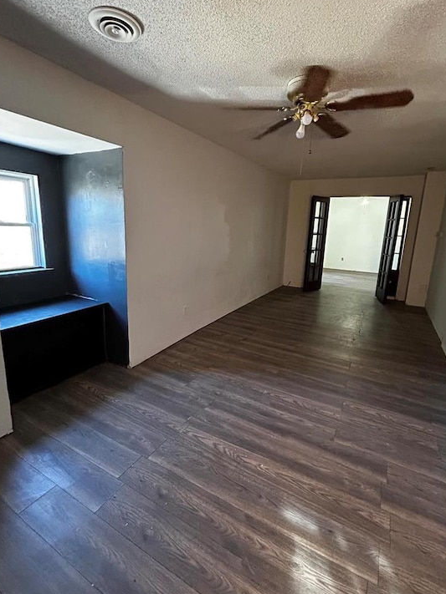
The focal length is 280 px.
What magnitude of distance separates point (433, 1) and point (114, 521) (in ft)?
9.23

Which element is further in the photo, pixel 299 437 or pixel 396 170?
pixel 396 170

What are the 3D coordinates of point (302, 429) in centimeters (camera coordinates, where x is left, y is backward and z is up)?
(-58, -211, -96)

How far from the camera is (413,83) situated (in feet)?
6.01

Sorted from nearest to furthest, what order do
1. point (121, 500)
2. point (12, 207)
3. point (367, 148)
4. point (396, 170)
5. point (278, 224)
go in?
point (121, 500) → point (12, 207) → point (367, 148) → point (396, 170) → point (278, 224)

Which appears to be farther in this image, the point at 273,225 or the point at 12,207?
the point at 273,225

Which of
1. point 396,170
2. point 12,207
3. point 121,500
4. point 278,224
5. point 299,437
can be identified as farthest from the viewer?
point 278,224

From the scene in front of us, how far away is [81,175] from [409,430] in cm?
348

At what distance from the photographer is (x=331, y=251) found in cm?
899

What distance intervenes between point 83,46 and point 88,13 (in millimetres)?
330

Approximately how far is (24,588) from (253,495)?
1.04 metres

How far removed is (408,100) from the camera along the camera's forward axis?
188 cm

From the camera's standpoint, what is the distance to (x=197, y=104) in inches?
93.2

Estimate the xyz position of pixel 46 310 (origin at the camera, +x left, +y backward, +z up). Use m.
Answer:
(1.57, -2.57, -0.11)

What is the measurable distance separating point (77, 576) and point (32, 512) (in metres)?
0.44

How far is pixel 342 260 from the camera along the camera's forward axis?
8.88 m

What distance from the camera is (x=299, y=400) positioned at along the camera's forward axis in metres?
2.44

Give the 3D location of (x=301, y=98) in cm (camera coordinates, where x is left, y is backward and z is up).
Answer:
(-55, -191, 140)

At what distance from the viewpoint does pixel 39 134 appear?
2132 mm

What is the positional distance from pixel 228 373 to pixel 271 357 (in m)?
0.62

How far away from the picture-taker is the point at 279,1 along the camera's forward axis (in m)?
1.21

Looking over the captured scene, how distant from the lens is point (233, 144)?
3545mm

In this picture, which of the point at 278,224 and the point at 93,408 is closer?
the point at 93,408
